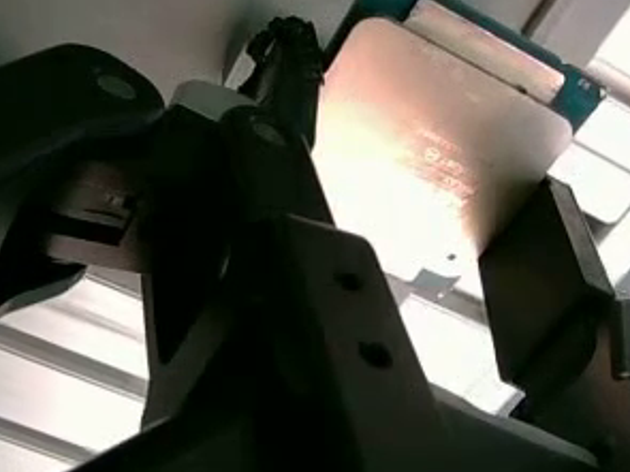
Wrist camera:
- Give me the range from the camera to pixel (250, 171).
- Roughly 106 mm
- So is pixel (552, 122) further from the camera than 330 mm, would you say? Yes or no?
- No
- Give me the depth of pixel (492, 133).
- Roughly 144 mm
